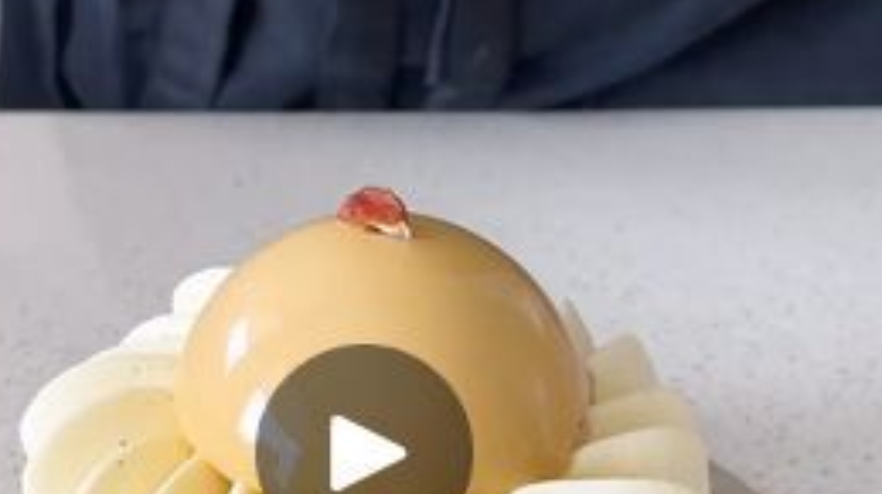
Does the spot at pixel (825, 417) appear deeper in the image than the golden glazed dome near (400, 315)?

yes

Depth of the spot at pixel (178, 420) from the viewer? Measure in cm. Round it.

approx. 40 centimetres

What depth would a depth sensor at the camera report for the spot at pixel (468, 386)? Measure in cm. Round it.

approx. 38 centimetres

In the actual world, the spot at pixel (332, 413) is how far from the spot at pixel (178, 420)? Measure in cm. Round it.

approx. 3 centimetres

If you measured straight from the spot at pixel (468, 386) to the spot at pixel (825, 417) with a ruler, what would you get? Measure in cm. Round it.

approx. 13 centimetres

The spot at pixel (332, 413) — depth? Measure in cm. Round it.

approx. 38 centimetres

